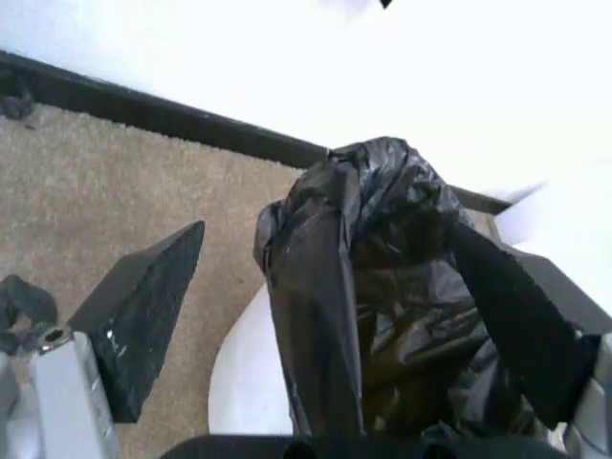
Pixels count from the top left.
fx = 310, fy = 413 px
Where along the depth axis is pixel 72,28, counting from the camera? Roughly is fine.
343 millimeters.
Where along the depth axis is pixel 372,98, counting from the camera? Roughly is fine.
516 millimeters.
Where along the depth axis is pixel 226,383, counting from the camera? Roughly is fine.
335 millimeters.
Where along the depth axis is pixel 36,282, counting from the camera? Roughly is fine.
335 millimeters.
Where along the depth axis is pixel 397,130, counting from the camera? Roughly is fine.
593 millimeters.
